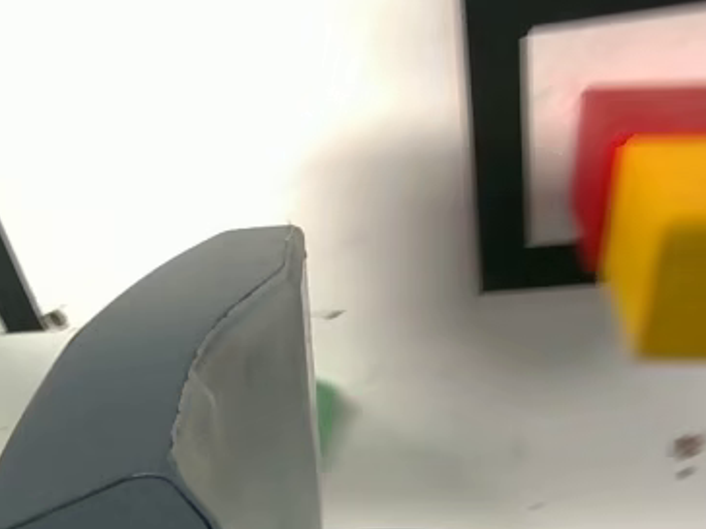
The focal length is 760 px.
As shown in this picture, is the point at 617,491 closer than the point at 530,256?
No

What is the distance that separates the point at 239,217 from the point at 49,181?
0.069 meters

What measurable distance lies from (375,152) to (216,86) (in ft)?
0.179

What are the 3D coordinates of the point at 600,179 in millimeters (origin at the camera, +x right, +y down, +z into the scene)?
(66, -23, 209)

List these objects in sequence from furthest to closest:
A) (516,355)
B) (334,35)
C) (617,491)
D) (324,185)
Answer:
(617,491), (516,355), (324,185), (334,35)

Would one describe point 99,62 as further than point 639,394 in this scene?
No

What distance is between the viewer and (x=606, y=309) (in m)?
0.269

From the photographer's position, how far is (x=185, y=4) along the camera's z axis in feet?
0.745

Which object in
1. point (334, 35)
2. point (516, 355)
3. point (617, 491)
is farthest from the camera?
point (617, 491)

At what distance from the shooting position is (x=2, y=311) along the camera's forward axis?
0.957 ft

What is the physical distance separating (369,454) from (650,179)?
0.178m

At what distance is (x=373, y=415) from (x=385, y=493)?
45mm

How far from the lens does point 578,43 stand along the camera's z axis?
0.739 ft

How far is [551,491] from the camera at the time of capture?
0.316m

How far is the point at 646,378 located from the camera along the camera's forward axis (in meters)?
0.283

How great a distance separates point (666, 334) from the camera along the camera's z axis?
17.7cm

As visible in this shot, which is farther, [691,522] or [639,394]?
[691,522]

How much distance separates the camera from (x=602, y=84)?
0.230 metres

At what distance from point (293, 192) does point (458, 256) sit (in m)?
0.060

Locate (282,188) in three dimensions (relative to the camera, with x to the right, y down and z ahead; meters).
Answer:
(-0.024, -0.025, 0.255)

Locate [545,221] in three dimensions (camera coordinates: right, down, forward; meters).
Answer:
(0.063, -0.014, 0.254)

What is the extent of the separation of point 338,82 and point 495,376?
126 mm

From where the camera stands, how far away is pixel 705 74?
0.744 ft
